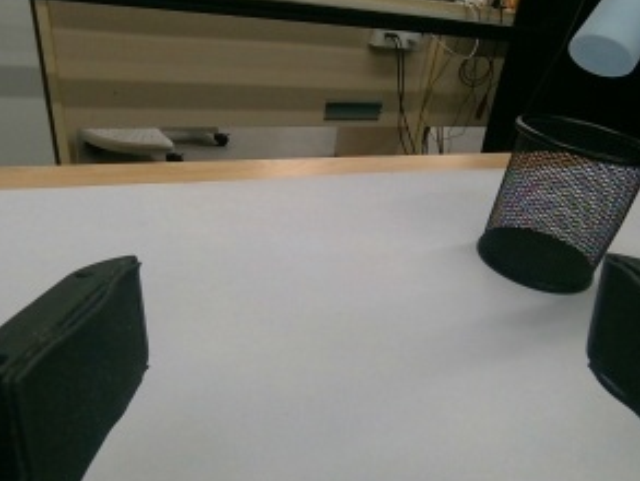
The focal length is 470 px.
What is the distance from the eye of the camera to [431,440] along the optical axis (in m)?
0.200

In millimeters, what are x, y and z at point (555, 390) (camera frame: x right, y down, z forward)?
(118, 75, 236)

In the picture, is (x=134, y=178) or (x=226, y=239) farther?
(x=134, y=178)

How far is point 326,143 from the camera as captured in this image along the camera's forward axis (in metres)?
2.321

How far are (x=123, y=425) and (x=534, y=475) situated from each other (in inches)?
6.54

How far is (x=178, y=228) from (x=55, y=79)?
1.093m

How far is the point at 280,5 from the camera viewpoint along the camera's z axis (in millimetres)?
1035

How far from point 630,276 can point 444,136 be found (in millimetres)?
1748

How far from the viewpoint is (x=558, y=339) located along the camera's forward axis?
0.274m

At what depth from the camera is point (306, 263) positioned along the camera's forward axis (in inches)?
12.04

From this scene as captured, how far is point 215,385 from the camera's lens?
208mm

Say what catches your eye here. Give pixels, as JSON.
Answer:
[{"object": "mesh cup", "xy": [569, 202]}]

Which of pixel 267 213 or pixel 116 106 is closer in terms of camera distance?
pixel 267 213

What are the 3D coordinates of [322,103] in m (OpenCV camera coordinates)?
(0.006, -0.442, 1.538)

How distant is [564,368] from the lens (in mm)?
253

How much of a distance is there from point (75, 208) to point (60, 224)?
0.074ft

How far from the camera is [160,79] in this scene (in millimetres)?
1303

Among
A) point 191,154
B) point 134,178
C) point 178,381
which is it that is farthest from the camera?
point 191,154
